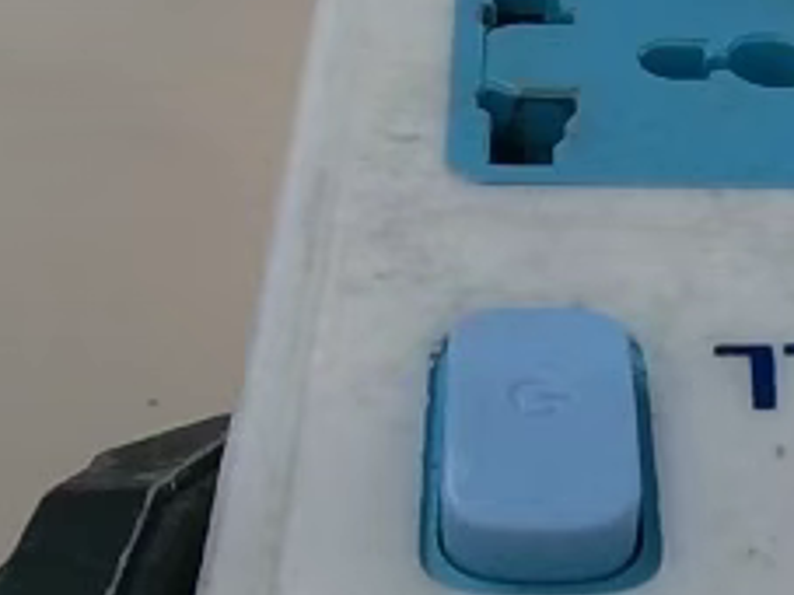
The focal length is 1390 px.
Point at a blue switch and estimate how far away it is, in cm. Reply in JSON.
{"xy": [536, 449], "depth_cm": 6.8}
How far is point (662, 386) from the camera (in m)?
0.074
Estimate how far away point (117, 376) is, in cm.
13.1
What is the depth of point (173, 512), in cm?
7.4
